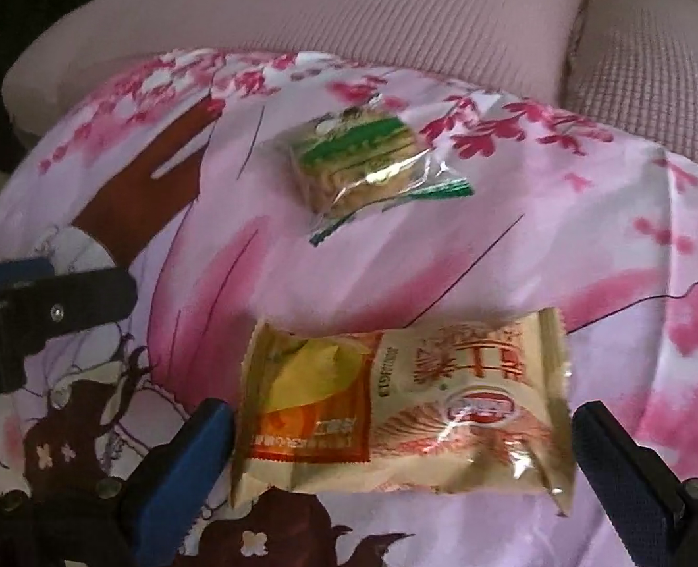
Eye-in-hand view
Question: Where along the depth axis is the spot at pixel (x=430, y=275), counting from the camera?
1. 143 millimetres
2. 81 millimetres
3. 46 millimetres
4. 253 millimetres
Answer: 1

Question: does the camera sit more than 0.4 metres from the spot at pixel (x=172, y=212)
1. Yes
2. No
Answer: 2

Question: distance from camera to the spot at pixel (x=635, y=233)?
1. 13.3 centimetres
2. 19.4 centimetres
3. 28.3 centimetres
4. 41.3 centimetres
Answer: 1

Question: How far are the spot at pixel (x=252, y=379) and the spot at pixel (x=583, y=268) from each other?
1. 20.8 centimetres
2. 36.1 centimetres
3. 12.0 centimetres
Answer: 3

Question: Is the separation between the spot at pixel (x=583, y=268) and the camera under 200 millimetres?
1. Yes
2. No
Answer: 1

